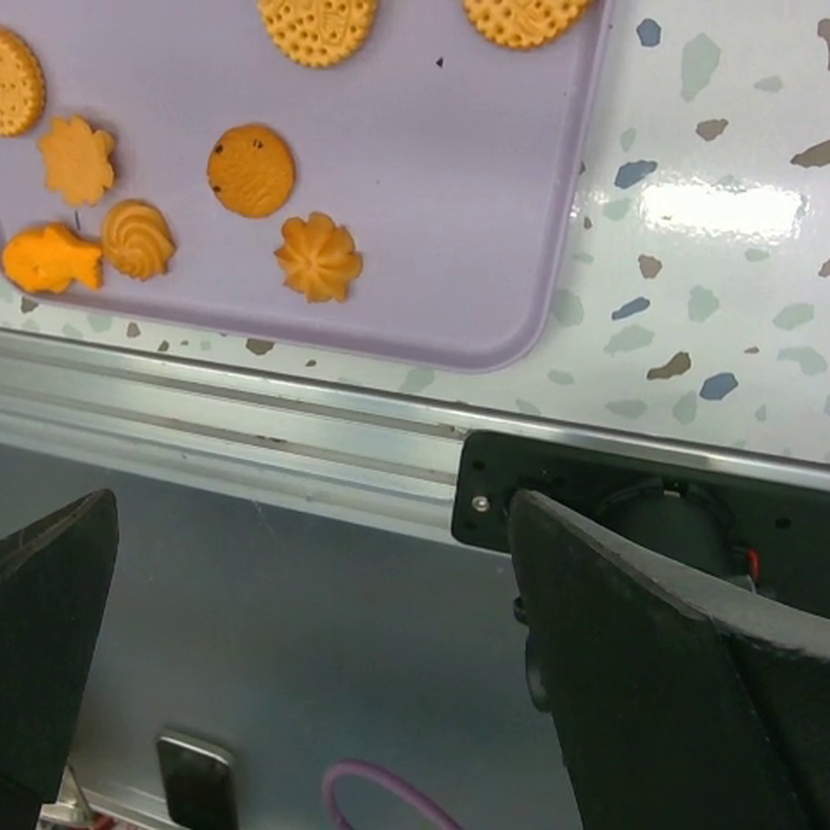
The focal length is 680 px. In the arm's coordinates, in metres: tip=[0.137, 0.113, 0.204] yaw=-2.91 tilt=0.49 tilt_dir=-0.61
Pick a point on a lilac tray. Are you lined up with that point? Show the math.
Lilac tray: pixel (436, 142)
Where the gripper would land: (459, 264)
Error right in the picture ≈ -0.015 m
Error up in the picture ≈ 0.052 m
Picture right, in the arm's axes = (cos(yaw), sin(yaw)) = (cos(-2.91), sin(-2.91)) = (-0.973, -0.230)
Picture up, in the arm's axes = (-sin(yaw), cos(yaw)) = (0.230, -0.973)
Move = error right × picture right + error up × picture up = -0.015 × (-0.973, -0.230) + 0.052 × (0.230, -0.973) = (0.027, -0.047) m
Target = tip + move = (0.137, 0.113) + (0.027, -0.047) = (0.164, 0.066) m
Distance to move = √(0.027² + (-0.047)²) = 0.054 m
Lined up (within 0.02 m)? 0.054 ≥ 0.02, so no
